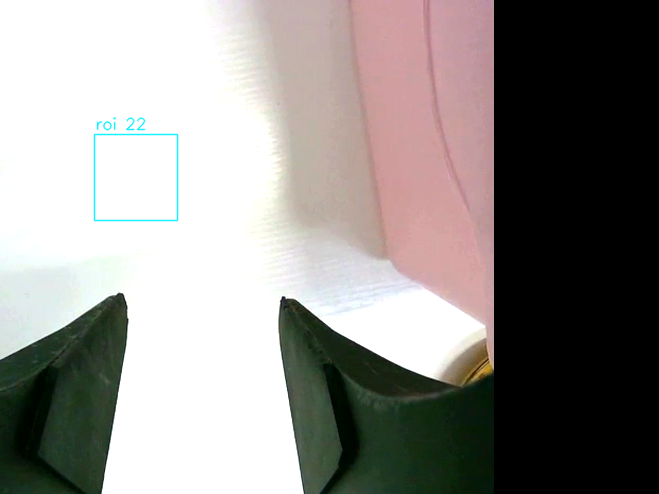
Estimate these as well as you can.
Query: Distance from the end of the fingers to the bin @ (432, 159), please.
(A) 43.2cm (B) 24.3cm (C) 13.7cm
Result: C
